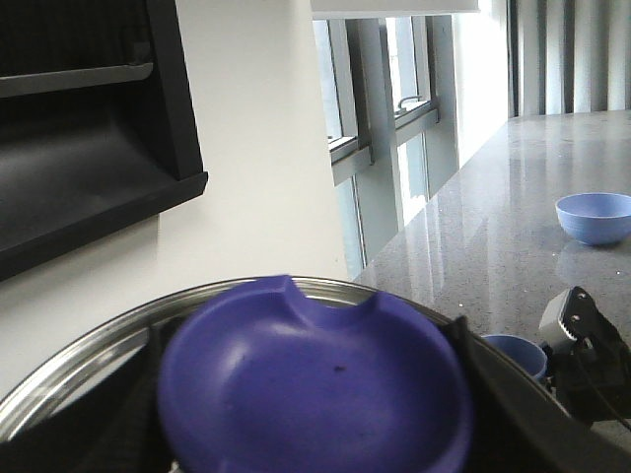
Next, the distance between the surface at <295, 304> and the surface at <81, 132>. Report lengths in cm. Answer in JSON.
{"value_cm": 37.8}

Quick one: the surface at <295, 304> nearer the lens than the surface at <245, 154>? Answer in JSON.
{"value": true}

How far is the surface at <81, 132> from where the picture was taken (cm)? Answer in JSON.
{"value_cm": 41.6}

which one closer to camera, the surface at <183, 147> or the surface at <38, 128>? Answer in JSON.
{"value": "surface at <38, 128>"}

